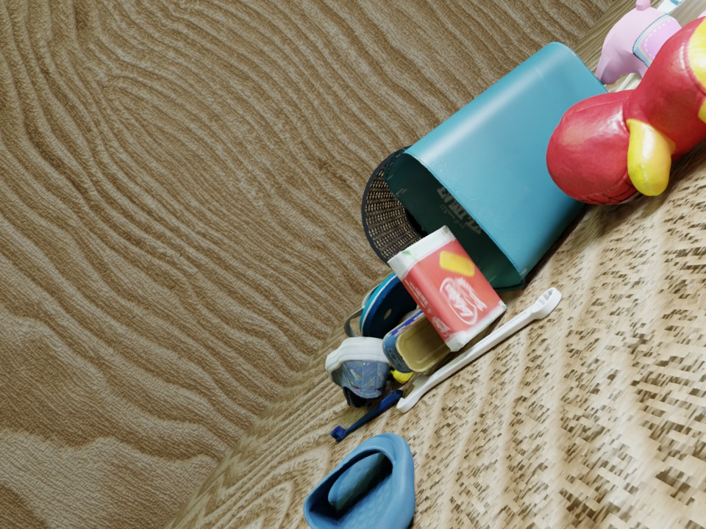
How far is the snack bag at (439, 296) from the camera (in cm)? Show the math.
Edge pixels: (415, 242), (480, 332)
Real span across the line of sight ~ 11.4 cm
Span in the image = sqrt((480 - 415)**2 + (332 - 242)**2) = 111 px
Focal length ~ 670 px
Distance from the camera = focal length * real span / span in the image = 670 * 11.4 / 111 = 68.8 cm
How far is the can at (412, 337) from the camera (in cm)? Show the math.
Edge pixels: (390, 365), (435, 330)
Real span across the line of sight ~ 6.4 cm
Span in the image = sqrt((435 - 390)**2 + (365 - 330)**2) = 57 px
Distance from the camera = focal length * real span / span in the image = 670 * 6.4 / 57 = 75.2 cm
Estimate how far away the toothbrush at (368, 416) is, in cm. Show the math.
Edge pixels: (332, 437), (402, 390)
Real span across the line of sight ~ 11.0 cm
Span in the image = sqrt((402 - 332)**2 + (437 - 390)**2) = 84 px
Distance from the camera = focal length * real span / span in the image = 670 * 11.0 / 84 = 87.7 cm
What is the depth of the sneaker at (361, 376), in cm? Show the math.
Edge pixels: (357, 336), (357, 407)
Real span across the line of sight ~ 9.7 cm
Span in the image = 407 - 336 = 71 px
Distance from the camera = focal length * real span / span in the image = 670 * 9.7 / 71 = 91.5 cm
